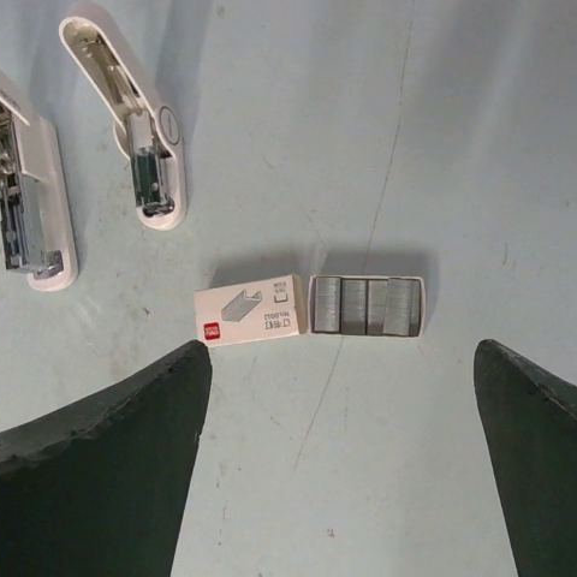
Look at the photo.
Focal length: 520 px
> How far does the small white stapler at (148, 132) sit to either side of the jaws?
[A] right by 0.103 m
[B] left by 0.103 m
B
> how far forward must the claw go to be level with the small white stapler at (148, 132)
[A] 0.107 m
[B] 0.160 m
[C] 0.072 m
B
